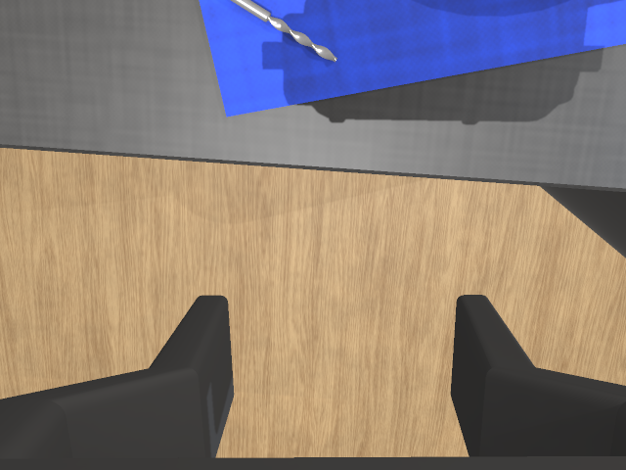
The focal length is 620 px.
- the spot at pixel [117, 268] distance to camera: 128 centimetres.
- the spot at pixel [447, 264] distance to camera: 122 centimetres.
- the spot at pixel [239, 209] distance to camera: 122 centimetres.
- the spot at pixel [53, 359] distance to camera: 135 centimetres.
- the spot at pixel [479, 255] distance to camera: 121 centimetres.
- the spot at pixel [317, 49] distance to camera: 25 centimetres.
